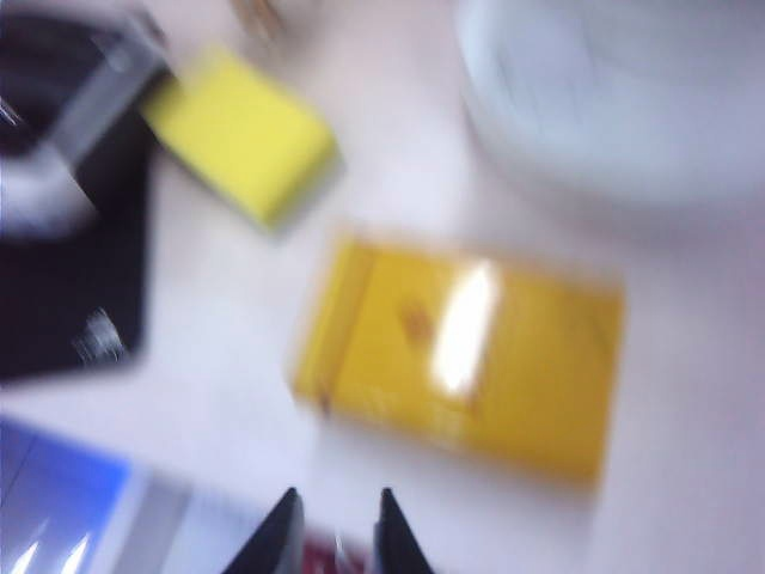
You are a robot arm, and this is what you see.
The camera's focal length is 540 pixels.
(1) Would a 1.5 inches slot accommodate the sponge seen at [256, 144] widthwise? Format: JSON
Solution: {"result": false}
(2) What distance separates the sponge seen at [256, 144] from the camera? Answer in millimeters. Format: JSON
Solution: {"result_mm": 316}
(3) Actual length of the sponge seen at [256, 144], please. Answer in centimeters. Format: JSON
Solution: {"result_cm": 10.8}
